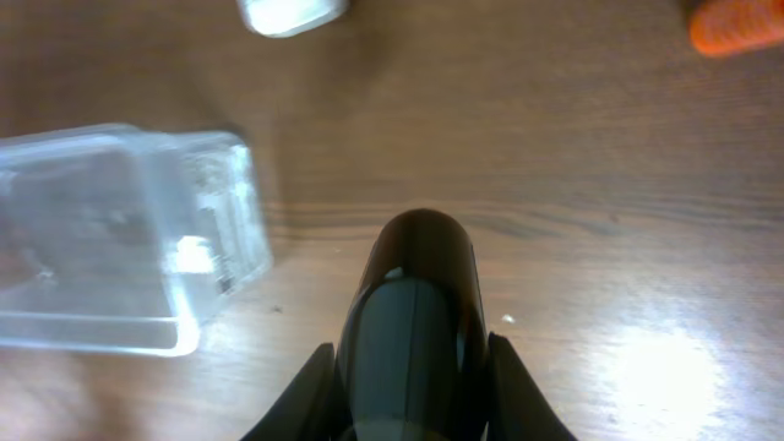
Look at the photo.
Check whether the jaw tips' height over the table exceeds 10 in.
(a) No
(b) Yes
a
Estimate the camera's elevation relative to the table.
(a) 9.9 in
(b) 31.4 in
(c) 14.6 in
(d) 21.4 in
a
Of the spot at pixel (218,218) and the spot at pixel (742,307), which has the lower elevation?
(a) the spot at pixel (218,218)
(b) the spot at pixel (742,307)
b
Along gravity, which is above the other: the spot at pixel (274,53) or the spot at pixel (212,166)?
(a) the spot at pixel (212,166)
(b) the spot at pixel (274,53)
a
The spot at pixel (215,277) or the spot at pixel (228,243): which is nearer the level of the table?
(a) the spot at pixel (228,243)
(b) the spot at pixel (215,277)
a
